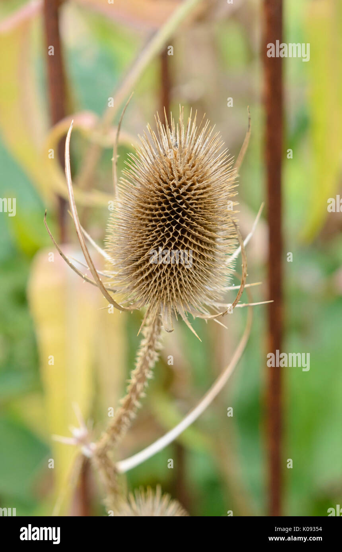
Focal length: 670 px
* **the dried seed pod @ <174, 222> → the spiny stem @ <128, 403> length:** 6.9 centimetres.
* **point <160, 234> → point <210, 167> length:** 3.0 centimetres.
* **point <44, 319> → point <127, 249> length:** 10.8 centimetres.
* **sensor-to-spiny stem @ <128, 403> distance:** 24.4 centimetres.
